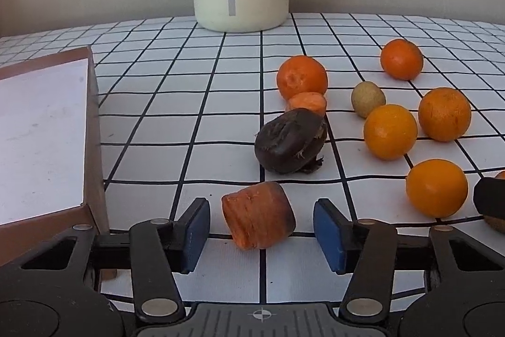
**Question:** If the camera photo were rotated 360 degrees, which side of the dark wrinkled fruit at column 289, row 144 would the small tan fruit at column 367, row 96 appear on: left or right?
**Answer:** right

**Question:** To make the dark wrinkled fruit at column 289, row 144's bounding box enclose the small tan fruit at column 367, row 96 as well, do you extend it on the right or left side?
**Answer:** right

